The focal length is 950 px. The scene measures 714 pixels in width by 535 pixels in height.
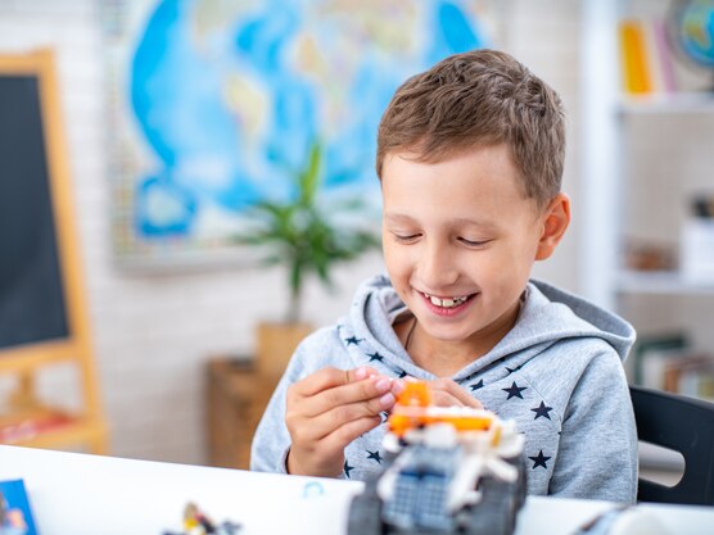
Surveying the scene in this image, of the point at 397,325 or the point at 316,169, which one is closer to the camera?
the point at 397,325

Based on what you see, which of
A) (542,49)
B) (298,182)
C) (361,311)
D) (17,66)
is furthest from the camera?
(542,49)

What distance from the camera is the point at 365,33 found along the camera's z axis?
342cm

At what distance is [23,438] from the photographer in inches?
95.1

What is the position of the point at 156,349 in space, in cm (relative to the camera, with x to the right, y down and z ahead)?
(-66, 27, 313)

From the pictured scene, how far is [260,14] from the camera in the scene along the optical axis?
3162mm

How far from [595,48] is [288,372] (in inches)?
99.9

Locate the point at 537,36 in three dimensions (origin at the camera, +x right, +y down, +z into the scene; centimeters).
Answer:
(73, -94, 385)

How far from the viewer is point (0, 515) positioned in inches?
31.2

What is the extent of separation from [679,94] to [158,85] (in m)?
1.88

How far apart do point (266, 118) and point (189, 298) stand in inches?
26.1

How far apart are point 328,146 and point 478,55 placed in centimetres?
224

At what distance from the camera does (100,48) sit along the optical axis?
2.88m

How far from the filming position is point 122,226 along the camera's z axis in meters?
2.98

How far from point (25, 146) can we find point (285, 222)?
776 mm

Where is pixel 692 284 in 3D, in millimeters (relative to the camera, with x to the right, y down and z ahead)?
(1187, 59, 3341)

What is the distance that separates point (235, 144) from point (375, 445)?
6.98ft

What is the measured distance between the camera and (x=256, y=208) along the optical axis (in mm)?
3054

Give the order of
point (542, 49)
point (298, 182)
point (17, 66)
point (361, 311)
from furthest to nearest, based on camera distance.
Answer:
point (542, 49) → point (298, 182) → point (17, 66) → point (361, 311)

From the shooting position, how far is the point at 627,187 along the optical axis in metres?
4.02

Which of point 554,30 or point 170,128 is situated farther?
point 554,30

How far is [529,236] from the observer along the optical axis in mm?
1120

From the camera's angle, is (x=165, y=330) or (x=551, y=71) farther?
(x=551, y=71)
